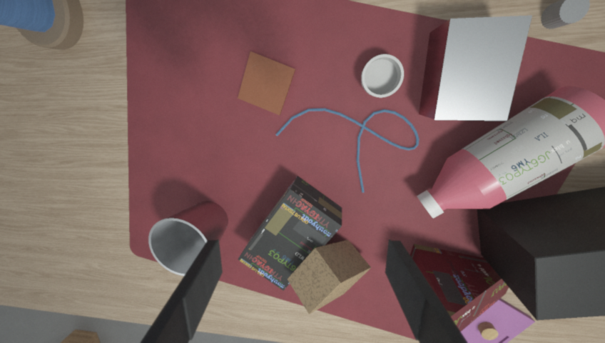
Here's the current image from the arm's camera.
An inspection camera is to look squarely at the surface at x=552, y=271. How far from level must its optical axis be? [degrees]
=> 90 degrees
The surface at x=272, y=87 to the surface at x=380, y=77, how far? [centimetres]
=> 12.8 centimetres
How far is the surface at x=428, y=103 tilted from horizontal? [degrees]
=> 90 degrees
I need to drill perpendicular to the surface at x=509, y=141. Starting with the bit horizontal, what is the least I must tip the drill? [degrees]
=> 36 degrees
